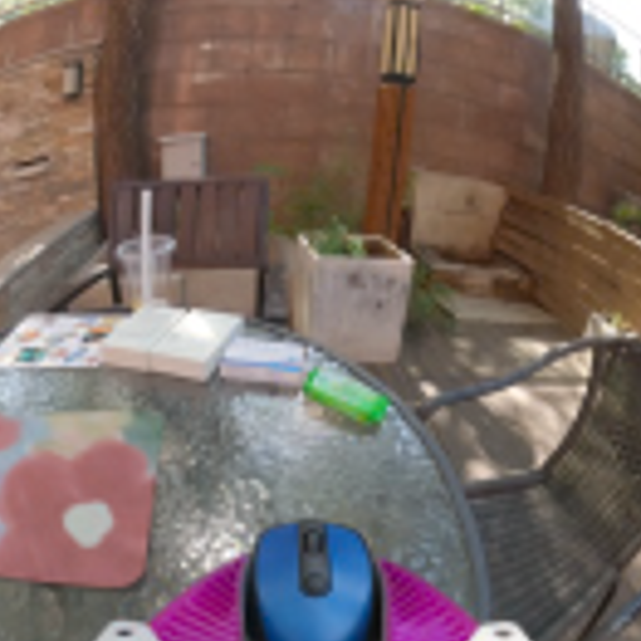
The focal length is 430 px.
Is the spot at pixel (x=340, y=198) set back farther from the camera than the spot at pixel (x=212, y=61)? Return a boolean.
true

Find the depth of the spot at pixel (x=193, y=119).
~9.6 feet

what depth is the spot at pixel (x=173, y=159) at
~9.5 feet

dist the spot at pixel (x=212, y=61) to the spot at pixel (x=173, y=159)?
~2.8 feet

Range to the spot at pixel (x=516, y=183)?
~11.7 feet

How far is the spot at pixel (x=340, y=198) to the spot at pixel (x=516, y=183)?
~5.5 feet

What is the distance between the camera and the spot at pixel (x=286, y=173)?
~10.7 feet

Camera distance of the spot at pixel (x=159, y=100)?
~9.2 feet

